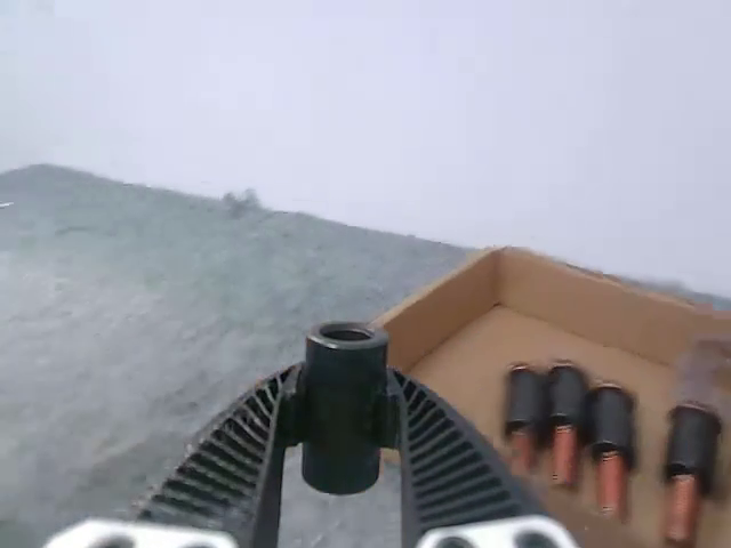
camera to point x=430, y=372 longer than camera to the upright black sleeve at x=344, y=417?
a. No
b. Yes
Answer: b.
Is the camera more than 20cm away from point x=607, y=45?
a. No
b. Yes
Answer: b.
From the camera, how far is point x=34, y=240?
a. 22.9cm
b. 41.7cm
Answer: b.
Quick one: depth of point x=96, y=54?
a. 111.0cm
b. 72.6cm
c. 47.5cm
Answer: c.
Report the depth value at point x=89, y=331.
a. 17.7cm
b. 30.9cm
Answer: b.
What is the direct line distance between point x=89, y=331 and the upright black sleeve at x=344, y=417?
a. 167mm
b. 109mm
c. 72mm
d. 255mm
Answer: d.
